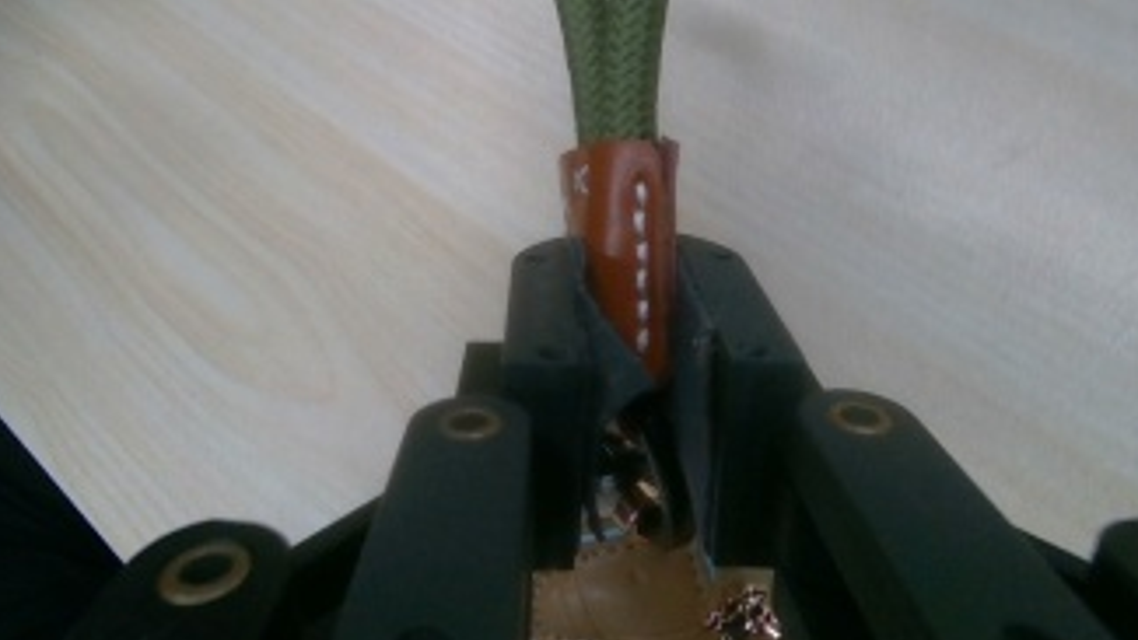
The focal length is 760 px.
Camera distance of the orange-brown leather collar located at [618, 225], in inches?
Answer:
Close to 3.5 in.
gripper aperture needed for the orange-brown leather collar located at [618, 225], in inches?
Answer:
Somewhere near 0.4 in.
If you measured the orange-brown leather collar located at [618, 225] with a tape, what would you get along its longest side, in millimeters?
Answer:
It comes to about 22 mm.
